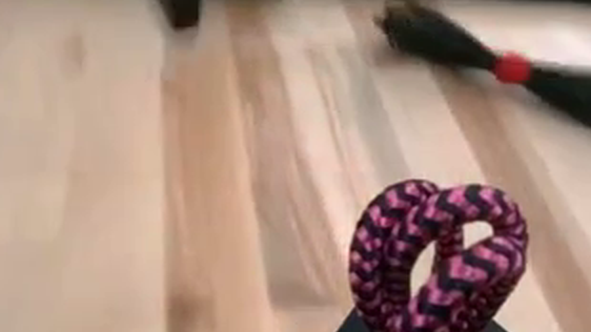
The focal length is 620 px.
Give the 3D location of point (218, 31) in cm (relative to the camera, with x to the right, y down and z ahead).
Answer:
(-4.9, -8.6, 41.0)

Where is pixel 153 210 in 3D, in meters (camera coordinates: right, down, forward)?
(-0.065, 0.021, 0.290)

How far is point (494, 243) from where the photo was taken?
7.1 centimetres

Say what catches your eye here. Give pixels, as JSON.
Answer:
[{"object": "magenta-purple cable", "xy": [433, 279]}]

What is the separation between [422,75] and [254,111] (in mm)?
121

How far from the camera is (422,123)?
367mm

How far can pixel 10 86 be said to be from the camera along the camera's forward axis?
342mm

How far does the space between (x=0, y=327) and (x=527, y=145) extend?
291 millimetres

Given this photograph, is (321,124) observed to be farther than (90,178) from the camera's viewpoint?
Yes

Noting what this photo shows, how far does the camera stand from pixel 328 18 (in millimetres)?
443

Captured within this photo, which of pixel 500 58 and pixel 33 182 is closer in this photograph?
pixel 33 182

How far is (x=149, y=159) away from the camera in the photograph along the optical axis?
12.40 inches

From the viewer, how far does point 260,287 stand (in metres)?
0.266

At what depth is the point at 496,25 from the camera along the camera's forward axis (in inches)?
18.45

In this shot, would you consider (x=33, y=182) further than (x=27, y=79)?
No

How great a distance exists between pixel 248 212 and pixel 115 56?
0.144m

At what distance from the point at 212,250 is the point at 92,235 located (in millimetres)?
52

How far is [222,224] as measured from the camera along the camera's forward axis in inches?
11.37
